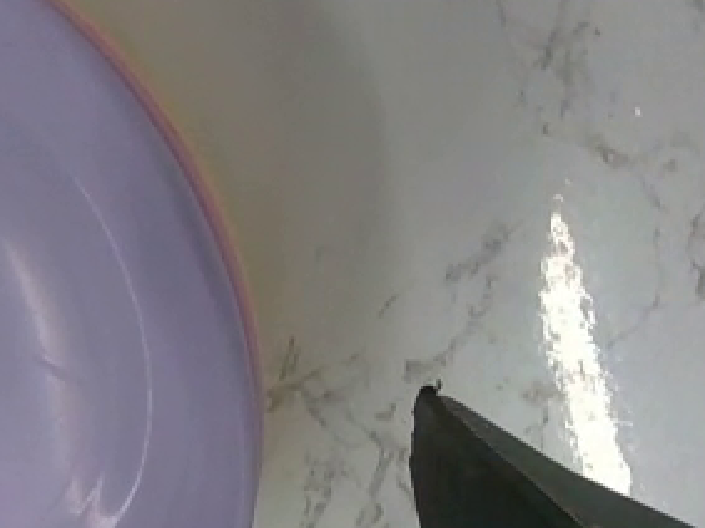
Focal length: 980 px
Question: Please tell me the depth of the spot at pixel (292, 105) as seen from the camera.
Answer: It's about 215 millimeters away.

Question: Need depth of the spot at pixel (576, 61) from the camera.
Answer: Roughly 209 millimeters.

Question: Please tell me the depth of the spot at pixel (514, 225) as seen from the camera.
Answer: 218 millimeters.

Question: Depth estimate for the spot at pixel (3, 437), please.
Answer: It's roughly 226 millimeters from the lens.

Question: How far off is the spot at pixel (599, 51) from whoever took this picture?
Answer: Looks like 209 millimeters.

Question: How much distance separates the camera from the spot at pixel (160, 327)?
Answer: Roughly 212 millimeters.

